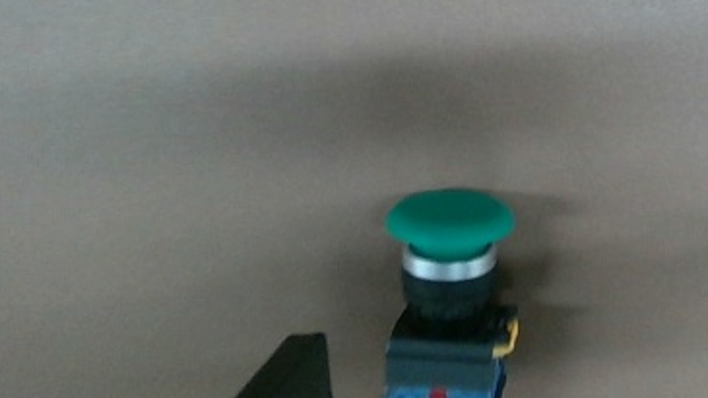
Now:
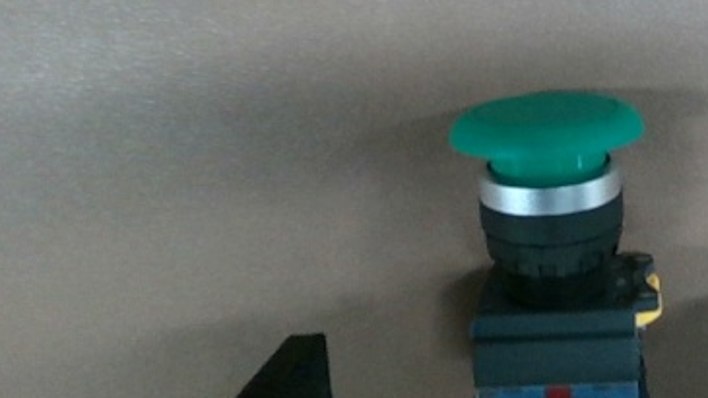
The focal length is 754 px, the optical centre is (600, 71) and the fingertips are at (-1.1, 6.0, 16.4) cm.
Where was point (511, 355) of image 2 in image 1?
[411, 367]
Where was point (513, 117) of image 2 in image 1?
[427, 211]
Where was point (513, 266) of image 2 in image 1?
[416, 310]
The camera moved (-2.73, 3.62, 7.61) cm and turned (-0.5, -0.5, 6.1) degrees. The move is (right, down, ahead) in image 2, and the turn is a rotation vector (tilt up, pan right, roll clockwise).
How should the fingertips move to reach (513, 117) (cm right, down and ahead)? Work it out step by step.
In image 1: (427, 211)
Lens distortion: small
With the camera's turn undone = (427, 211) rotated by (0.5, 0.5, -6.1) degrees = (450, 221)
Shift in y = 221 − 117 = 104 px
Pixels from centre = 221 − 71 = 150 px
Depth = (focal length × move down − pixels from centre × move ahead) ÷ shift = (754 × 3.62 − 150 × 7.61) ÷ 104 = (2729.48 − 1141.5) ÷ 104 = 1587.98 ÷ 104 = 15.3 cm
Right of the camera = (x − centre x) × depth ÷ focal length = (513 − 600) × 15.3 ÷ 754 = -1.8 cm
Down from the camera = (y − centre y) × depth ÷ focal length = (117 − 71) × 15.3 ÷ 754 = 0.9 cm
Offset = (right, down, depth) − fingertips = (-1.8, 0.9, 15.3) − (-1.1, 6.0, 16.4) = (-0.7, -5.1, -1.1) cm
Would closing now pinch that exact spot? no
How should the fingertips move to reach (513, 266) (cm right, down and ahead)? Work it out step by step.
In image 1: (416, 310)
Lens distortion: small
With the camera's turn undone = (416, 310) rotated by (0.5, 0.5, -6.1) degrees = (449, 320)
Shift in x = 449 − 513 = -64 px
Pixels from centre = 449 − 600 = -151 px
Depth = (focal length × move right − pixels from centre × move ahead) ÷ shift = (754 × (-2.73) − (-151) × 7.61) ÷ (-64) = (-2058.42 − (-1149.11)) ÷ (-64) = -909.31 ÷ (-64) = 14.2 cm
Right of the camera = (x − centre x) × depth ÷ focal length = (513 − 600) × 14.2 ÷ 754 = -1.6 cm
Down from the camera = (y − centre y) × depth ÷ focal length = (266 − 71) × 14.2 ÷ 754 = 3.7 cm
Offset = (right, down, depth) − fingertips = (-1.6, 3.7, 14.2) − (-1.1, 6.0, 16.4) = (-0.5, -2.3, -2.2) cm
Would closing now pinch that exact spot? no
